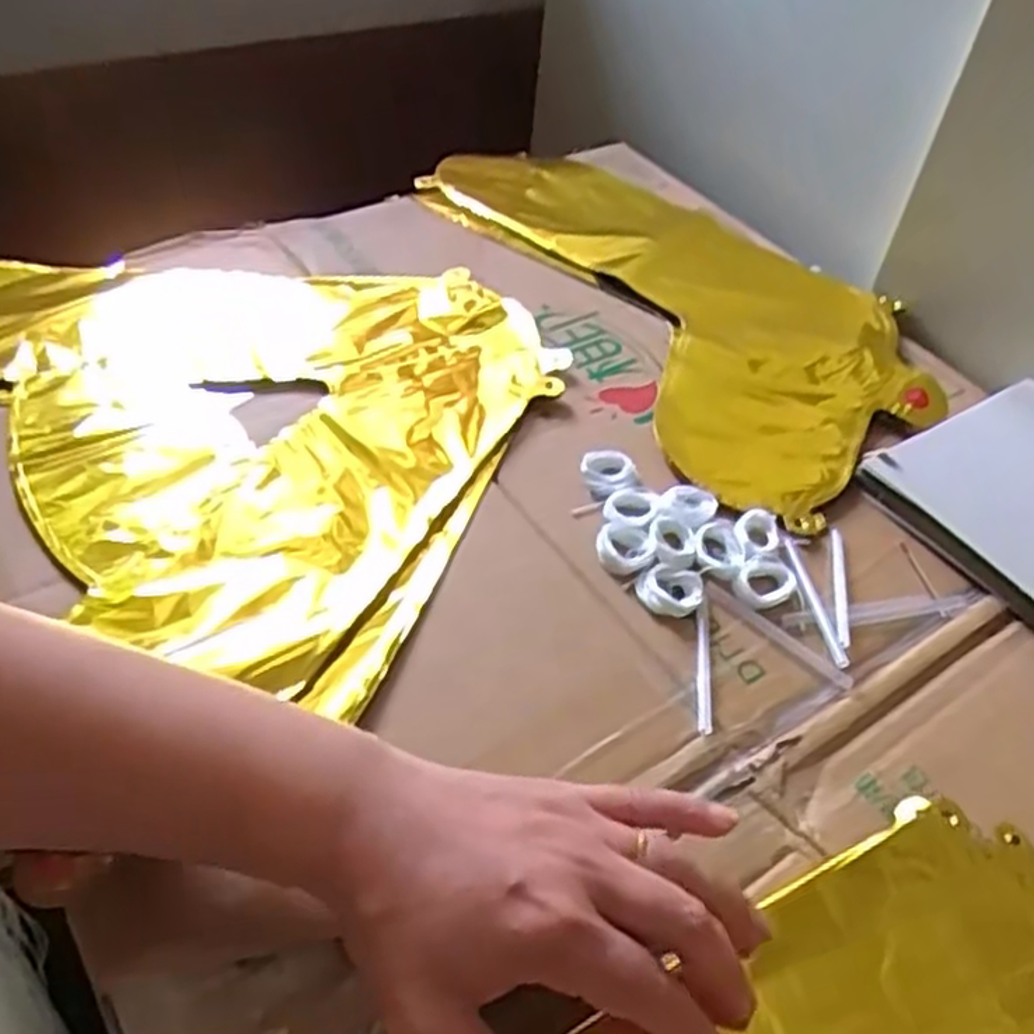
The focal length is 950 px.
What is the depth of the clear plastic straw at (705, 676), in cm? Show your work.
Edge pixels: (701, 604), (705, 736)
Real size ≈ 5.9 cm
Size in the image = √((705 - 701)² + (736 - 604)²) = 132 px
Distance from the camera = focal length × real size / size in the image = 950 × 5.9 / 132 = 42.5 cm
